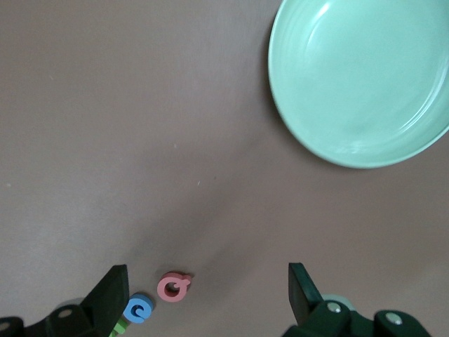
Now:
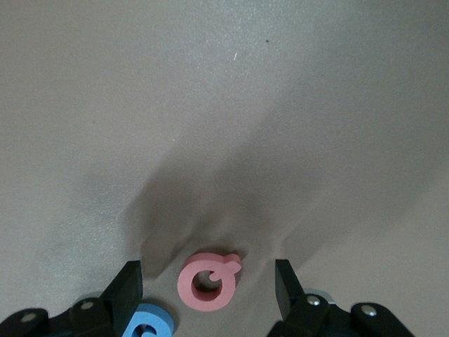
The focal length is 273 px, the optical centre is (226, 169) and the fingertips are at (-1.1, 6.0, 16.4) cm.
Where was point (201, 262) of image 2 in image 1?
[170, 278]
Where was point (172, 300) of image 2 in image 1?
[153, 294]
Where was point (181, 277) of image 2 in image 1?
[159, 284]
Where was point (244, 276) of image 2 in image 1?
[192, 287]
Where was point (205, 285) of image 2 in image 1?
[171, 289]
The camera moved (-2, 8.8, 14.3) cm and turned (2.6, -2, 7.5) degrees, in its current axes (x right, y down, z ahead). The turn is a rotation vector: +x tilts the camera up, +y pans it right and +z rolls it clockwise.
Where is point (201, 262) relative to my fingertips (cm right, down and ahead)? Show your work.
Match in image 1: (170, 278)
Lens distortion: small
With the camera's turn undone = (170, 278) rotated by (-2.6, 2, -7.5) degrees = (195, 298)
Shift in y = 298 - 262 = 36 px
Pixels from centre = 298 - 169 = 129 px
Depth = (focal length * move down - pixels from centre * move ahead) / shift = (273 * 8.8 - 129 * 14.3) / 36 = (2402.4 - 1844.7) / 36 = 557.7 / 36 = 15.5 cm
Right of the camera = (x - centre x) * depth / focal length = (201 - 226) * 15.5 / 273 = -1.4 cm
Down from the camera = (y - centre y) * depth / focal length = (262 - 169) * 15.5 / 273 = 5.3 cm
Offset = (right, down, depth) - fingertips = (-1.4, 5.3, 15.5) - (-1.1, 6.0, 16.4) = (-0.3, -0.7, -0.9) cm
Between the fingers? yes
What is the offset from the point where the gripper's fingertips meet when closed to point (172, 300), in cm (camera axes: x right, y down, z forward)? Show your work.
Match in image 1: (153, 294)
Lens distortion: small, but there's too little parallax to triangulate reliably
Depth ~ 16.2 cm
Right of the camera = (x - centre x) * depth / focal length = (172 - 226) * 16.2 / 273 = -3.2 cm
Down from the camera = (y - centre y) * depth / focal length = (300 - 169) * 16.2 / 273 = 7.8 cm
Offset = (right, down, depth) - fingertips = (-3.2, 7.8, 16.2) - (-1.1, 6.0, 16.4) = (-2.1, 1.8, -0.2) cm
Between the fingers? no
